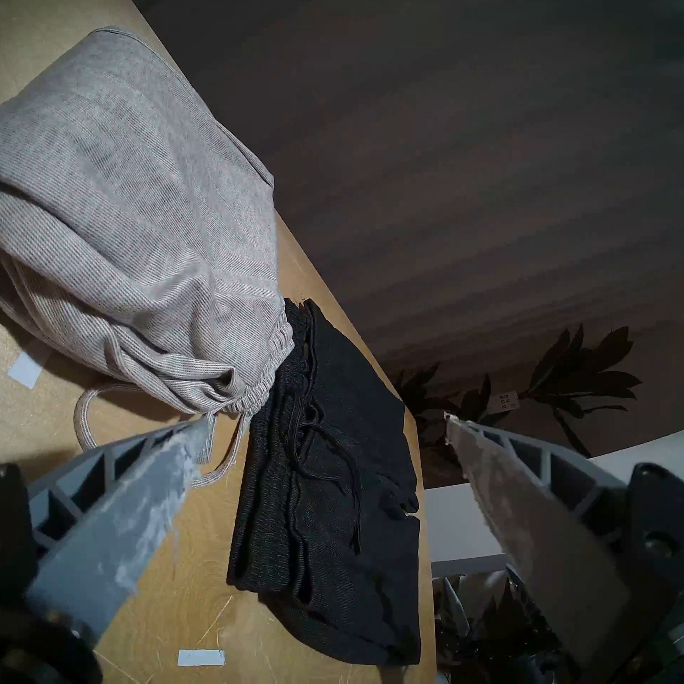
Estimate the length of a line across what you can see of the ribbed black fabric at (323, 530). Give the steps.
Actual size ≈ 38.8 cm
Edge pixels: (322, 314), (324, 653)
Size in pixels = sqrt((324 - 322)^2 + (653 - 314)^2) = 339 px
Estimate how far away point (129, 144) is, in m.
0.162
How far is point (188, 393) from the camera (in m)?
0.195
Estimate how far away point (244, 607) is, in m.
0.236
